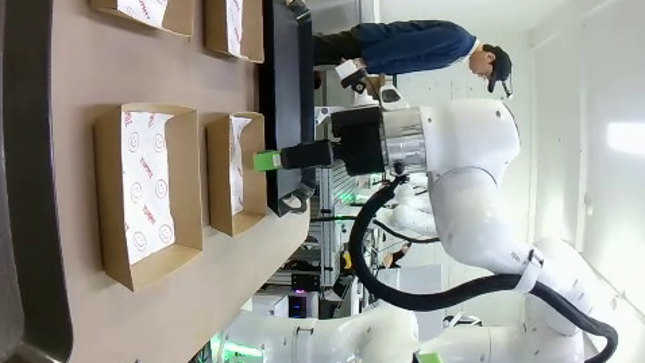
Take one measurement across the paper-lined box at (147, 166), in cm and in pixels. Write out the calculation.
Physical span ≈ 15.7 cm
Opposite edges: (145, 102), (152, 280)
Span in the image = sqrt((152 - 145)^2 + (280 - 102)^2) = 178 px
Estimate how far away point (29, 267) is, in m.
0.273
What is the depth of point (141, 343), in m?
0.429
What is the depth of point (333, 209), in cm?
245.6
